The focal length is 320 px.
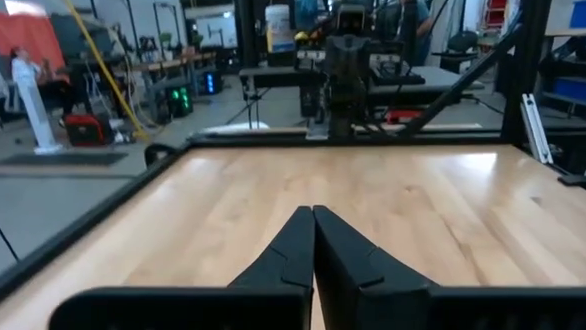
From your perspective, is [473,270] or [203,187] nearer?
[473,270]

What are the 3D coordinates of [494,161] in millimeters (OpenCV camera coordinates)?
(380, -6, 616)

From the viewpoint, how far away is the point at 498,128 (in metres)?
0.741

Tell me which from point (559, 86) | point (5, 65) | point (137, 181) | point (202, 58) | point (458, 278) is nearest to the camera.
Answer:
point (458, 278)

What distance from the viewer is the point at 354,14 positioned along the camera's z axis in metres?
0.545

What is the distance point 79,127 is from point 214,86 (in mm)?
2188

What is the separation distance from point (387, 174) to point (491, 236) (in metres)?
0.217

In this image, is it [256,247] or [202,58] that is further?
[202,58]

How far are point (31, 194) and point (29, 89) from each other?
1.716 meters

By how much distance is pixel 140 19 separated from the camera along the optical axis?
14.712ft

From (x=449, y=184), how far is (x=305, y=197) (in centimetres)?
23.7

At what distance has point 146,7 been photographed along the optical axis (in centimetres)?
451.4

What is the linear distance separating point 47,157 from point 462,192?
447.6 centimetres

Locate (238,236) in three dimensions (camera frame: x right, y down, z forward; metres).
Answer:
(-0.071, 0.094, 0.421)

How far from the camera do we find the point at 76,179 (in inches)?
117.96

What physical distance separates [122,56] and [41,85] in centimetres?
103.8

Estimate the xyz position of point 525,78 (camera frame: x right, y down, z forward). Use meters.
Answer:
(0.462, -0.172, 0.650)

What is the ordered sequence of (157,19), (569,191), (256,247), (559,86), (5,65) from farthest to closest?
(157,19) > (5,65) > (559,86) > (569,191) > (256,247)

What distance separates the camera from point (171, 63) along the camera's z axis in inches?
189.60

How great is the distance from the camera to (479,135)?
0.717m

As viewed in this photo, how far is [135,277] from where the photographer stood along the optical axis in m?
0.354

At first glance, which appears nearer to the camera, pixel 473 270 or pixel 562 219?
pixel 473 270

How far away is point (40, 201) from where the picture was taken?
257.9cm
